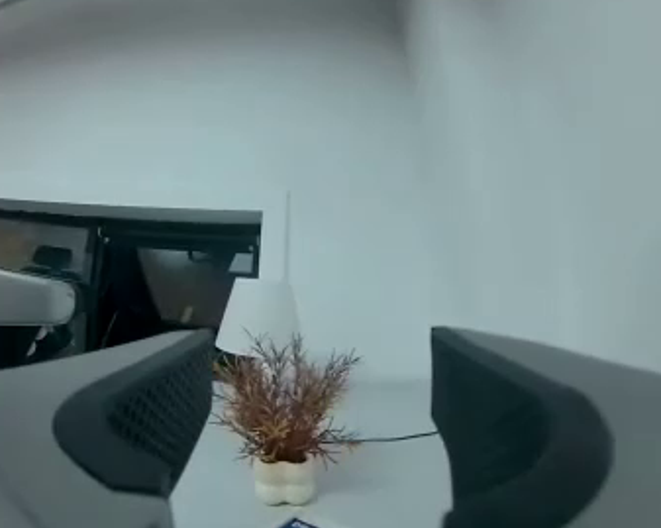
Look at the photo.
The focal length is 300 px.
In this photo, of pixel <59, 222> and pixel <355, 79>, the more distant one is pixel <59, 222>.
Depth-wise, of pixel <579, 189> and pixel <214, 287>, the nearer is pixel <579, 189>.
Comparing pixel <69, 269> with pixel <589, 252>, the nearer to the camera is pixel <589, 252>.
